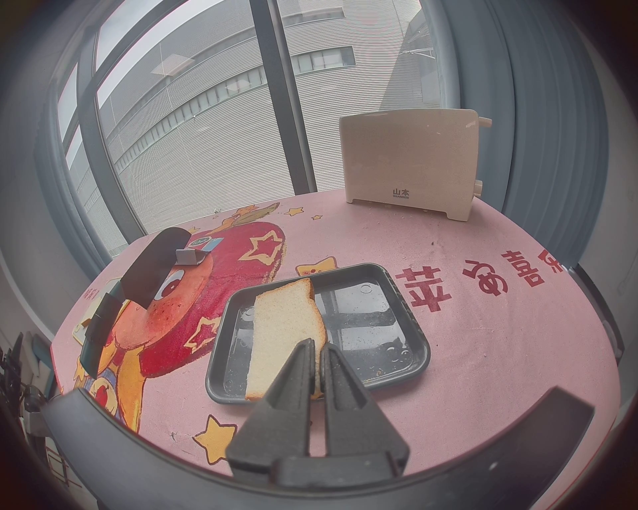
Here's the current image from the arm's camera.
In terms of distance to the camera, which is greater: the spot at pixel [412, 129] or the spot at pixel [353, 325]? The spot at pixel [412, 129]
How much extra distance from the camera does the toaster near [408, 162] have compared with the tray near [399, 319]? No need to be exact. Approximately 9 cm
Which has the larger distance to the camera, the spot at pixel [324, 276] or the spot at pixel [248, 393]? The spot at pixel [324, 276]
